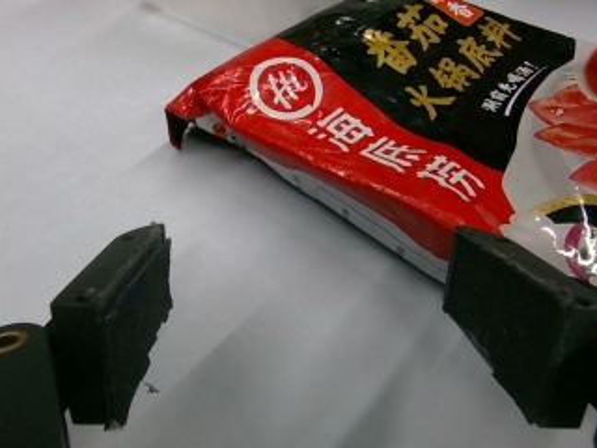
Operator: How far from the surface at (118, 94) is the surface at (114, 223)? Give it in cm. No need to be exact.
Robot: I get 9 cm.
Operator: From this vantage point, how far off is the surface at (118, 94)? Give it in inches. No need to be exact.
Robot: The surface at (118, 94) sits about 8 in away.
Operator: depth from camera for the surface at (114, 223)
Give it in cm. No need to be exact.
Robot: Estimated at 15 cm.
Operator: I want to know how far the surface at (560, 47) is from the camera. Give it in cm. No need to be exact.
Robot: Looks like 18 cm.
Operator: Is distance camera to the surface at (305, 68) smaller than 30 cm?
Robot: yes
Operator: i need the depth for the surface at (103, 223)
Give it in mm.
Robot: 148 mm.
